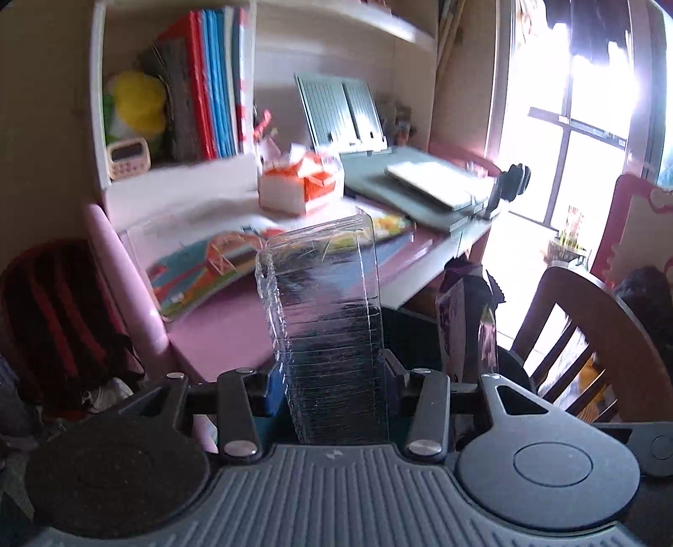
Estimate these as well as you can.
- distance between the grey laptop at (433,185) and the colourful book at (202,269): 19.8 inches.
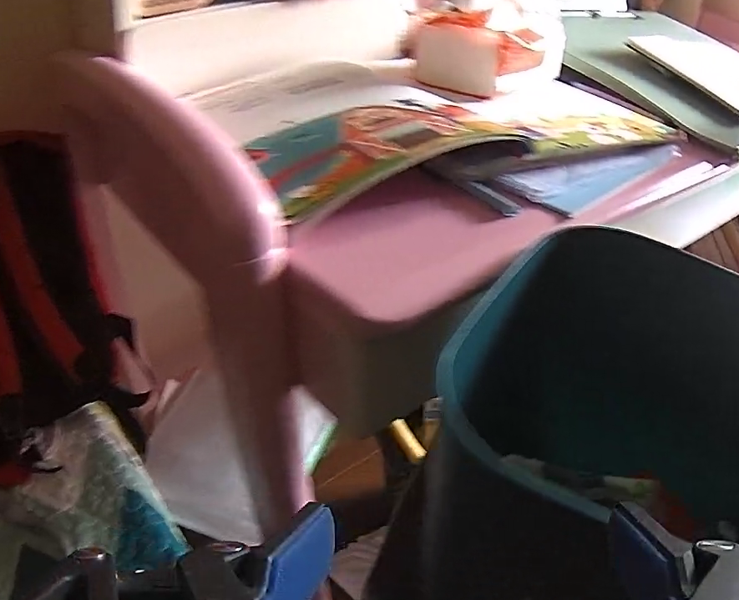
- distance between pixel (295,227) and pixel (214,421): 22.8 inches.
